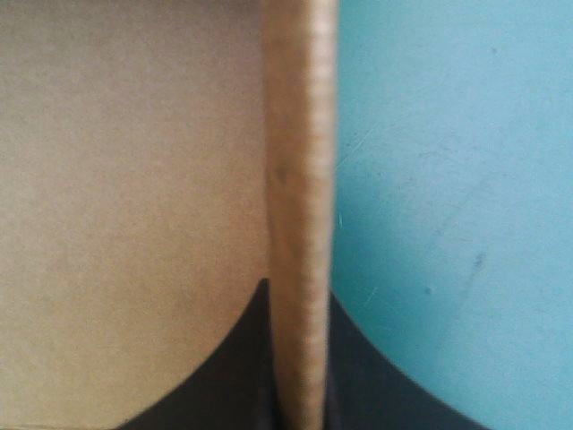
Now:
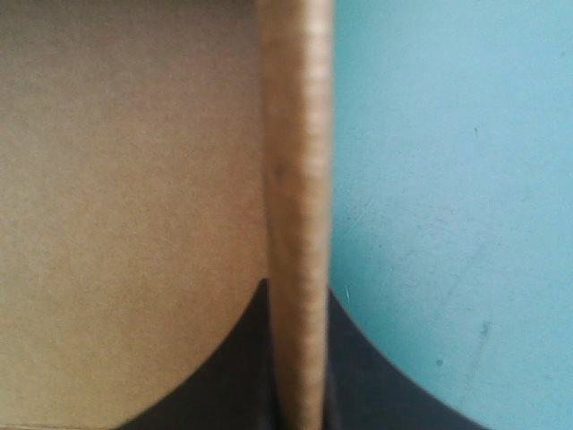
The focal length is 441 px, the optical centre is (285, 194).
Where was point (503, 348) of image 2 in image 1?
[496, 280]
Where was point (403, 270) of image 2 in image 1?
[400, 199]
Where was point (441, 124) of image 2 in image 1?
[456, 43]
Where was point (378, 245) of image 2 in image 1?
[376, 173]
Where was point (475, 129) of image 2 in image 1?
[493, 49]
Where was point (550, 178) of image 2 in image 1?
[569, 105]
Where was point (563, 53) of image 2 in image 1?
out of view
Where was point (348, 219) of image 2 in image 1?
[348, 144]
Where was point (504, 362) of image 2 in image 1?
[495, 293]
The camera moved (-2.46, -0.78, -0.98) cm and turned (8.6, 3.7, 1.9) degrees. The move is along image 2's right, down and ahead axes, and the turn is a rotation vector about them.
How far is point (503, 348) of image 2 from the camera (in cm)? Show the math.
In image 1: (496, 280)
Lens distortion: small
Corrected for the turn = (496, 280) rotated by (-8.6, -3.7, -1.9) degrees = (473, 341)
Shift in x = 473 - 503 = -30 px
Pixels from centre = 473 - 285 = 188 px
Depth = (focal length × move right - pixels from centre × move ahead) / shift = (441 × (-2.46) - 188 × (-0.98)) / (-30) = (-1084.86 - (-184.24)) / (-30) = -900.62 / (-30) = 30.0 cm
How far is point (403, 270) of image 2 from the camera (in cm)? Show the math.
In image 1: (400, 199)
Lens distortion: small
Corrected for the turn = (400, 199) rotated by (-8.6, -3.7, -1.9) degrees = (372, 262)
Shift in x = 372 - 403 = -31 px
Pixels from centre = 372 - 285 = 87 px
Depth = (focal length × move right - pixels from centre × move ahead) / shift = (441 × (-2.46) - 87 × (-0.98)) / (-31) = (-1084.86 - (-85.26)) / (-31) = -999.6 / (-31) = 32.2 cm
